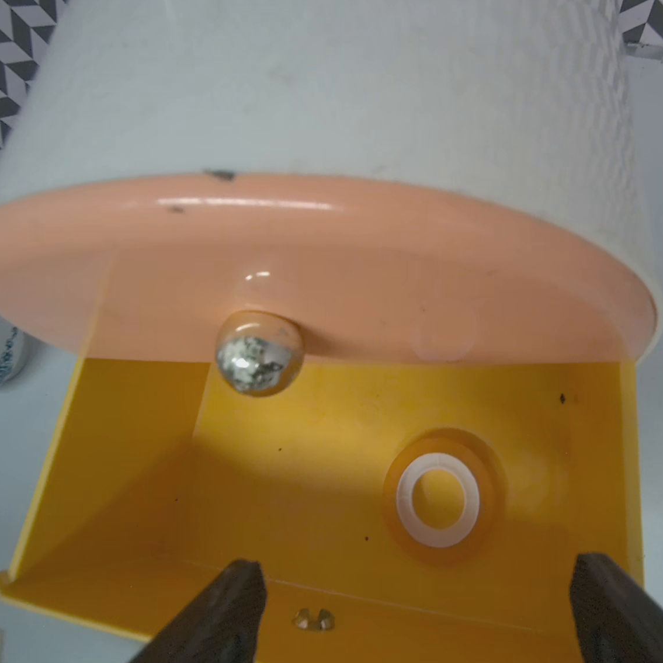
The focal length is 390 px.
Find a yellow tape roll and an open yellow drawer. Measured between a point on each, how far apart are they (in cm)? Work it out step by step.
Yellow tape roll: pixel (437, 463), depth ≈ 19.6 cm
Open yellow drawer: pixel (119, 466), depth ≈ 18.6 cm
Difference across the image ≈ 15.3 cm
Depth difference = 19.6 - 18.6 = 1.0 cm
Straight-line distance = √(difference across the image² + depth difference²) = √(15.3² + 1.0²) = 15.3 cm
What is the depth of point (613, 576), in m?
0.081
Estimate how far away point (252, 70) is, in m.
0.069
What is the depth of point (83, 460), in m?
0.169
